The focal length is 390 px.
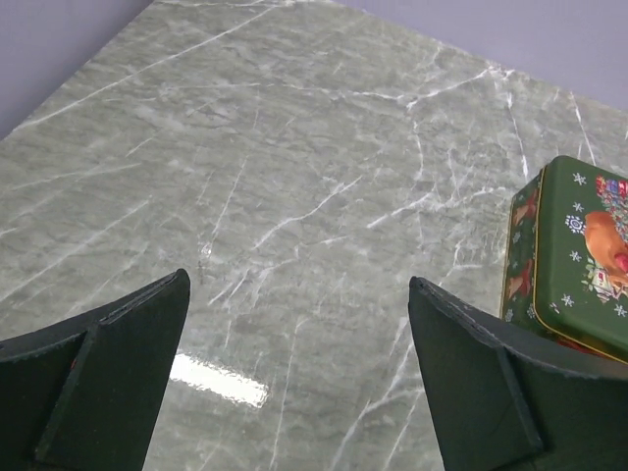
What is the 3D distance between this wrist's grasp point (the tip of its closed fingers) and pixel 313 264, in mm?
161

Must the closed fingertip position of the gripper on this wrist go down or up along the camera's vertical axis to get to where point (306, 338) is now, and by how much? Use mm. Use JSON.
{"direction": "down", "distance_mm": 55}

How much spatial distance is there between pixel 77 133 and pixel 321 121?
0.225 metres

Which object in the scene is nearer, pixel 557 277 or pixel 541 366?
pixel 541 366

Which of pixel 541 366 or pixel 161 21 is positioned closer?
pixel 541 366

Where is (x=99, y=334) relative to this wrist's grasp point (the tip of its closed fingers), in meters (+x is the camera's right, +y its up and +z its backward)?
(-0.044, -0.005, 0.060)

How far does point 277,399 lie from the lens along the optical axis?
0.835 feet

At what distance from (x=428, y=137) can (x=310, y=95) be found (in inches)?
5.32

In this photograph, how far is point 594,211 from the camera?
313 millimetres

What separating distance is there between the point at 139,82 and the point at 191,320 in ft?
0.815

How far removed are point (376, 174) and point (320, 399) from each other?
0.213m

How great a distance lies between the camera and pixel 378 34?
0.496 m

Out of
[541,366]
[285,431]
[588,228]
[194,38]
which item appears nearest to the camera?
[541,366]

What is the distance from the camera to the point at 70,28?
358mm

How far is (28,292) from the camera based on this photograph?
25.7 centimetres

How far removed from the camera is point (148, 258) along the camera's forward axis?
286 millimetres

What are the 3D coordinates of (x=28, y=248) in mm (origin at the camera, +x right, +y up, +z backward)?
(-203, -8, -272)

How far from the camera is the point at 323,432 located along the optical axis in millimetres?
250

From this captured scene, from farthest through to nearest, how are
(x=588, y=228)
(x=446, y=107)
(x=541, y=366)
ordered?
(x=446, y=107)
(x=588, y=228)
(x=541, y=366)

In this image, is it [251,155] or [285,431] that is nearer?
[285,431]

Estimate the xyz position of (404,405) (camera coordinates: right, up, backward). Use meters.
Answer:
(0.065, -0.118, -0.268)

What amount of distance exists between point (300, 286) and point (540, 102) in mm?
420

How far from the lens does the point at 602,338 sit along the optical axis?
10.15 inches

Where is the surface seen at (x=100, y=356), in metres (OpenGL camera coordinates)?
(-0.050, -0.028, -0.089)

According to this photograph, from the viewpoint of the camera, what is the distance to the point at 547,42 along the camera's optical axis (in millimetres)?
488

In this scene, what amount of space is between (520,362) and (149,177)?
0.316 m

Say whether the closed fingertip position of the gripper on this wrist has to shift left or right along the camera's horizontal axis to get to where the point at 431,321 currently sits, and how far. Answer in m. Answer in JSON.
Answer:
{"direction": "right", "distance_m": 0.043}
